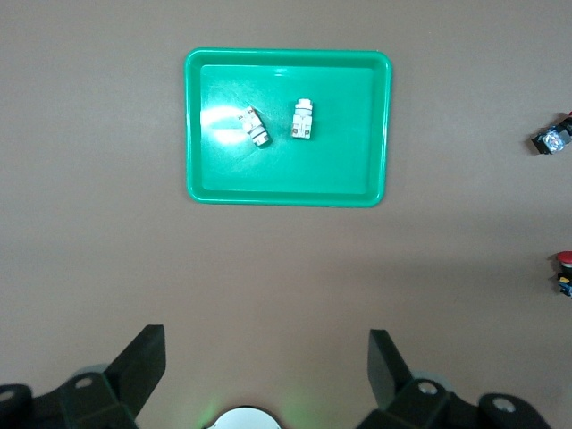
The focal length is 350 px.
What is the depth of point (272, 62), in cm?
57.3
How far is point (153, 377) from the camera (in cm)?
14.0
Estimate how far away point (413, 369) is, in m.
0.674
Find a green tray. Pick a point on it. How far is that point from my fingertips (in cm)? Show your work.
Where the fingertips would meet: at (267, 349), depth ≈ 16.4 cm
Green tray: at (334, 169), depth ≈ 60.9 cm
Forward = object depth − fingertip depth = 60.9 − 16.4 = 44.5 cm
Right of the fingertips ≈ 9.1 cm
Down from the fingertips ≈ -14.8 cm
Total distance = √(forward² + right² + down²) = √(44.5² + 9.1² + (-14.8)²) = 47.8 cm
